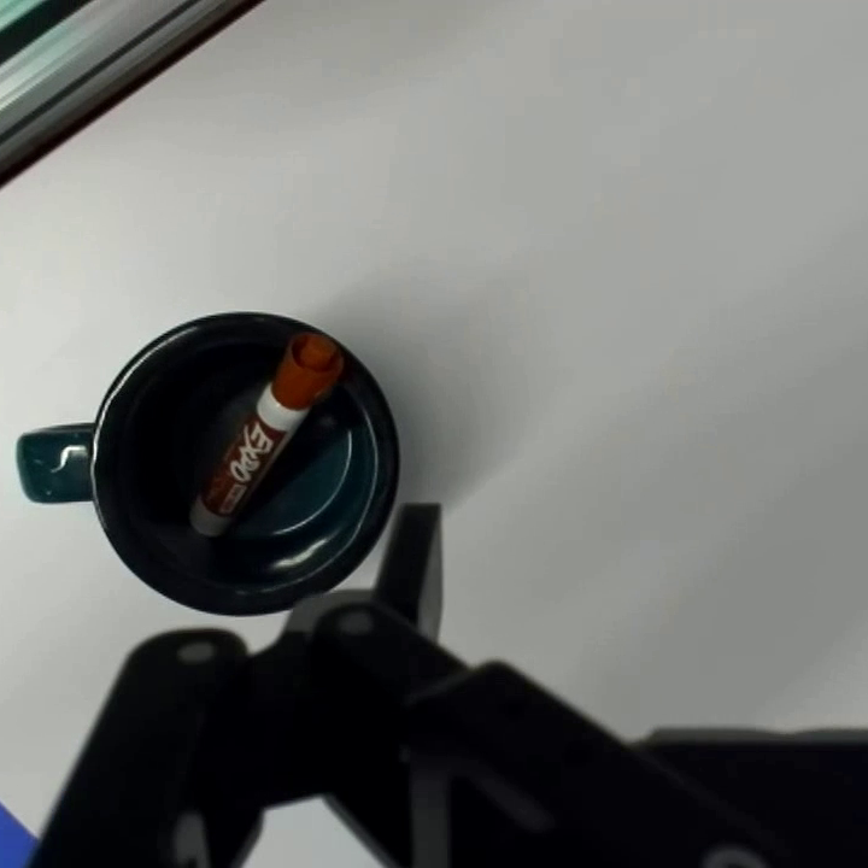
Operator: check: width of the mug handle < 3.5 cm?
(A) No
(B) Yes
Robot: (B) Yes
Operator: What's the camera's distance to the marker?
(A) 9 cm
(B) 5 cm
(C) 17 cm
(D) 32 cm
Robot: (D) 32 cm
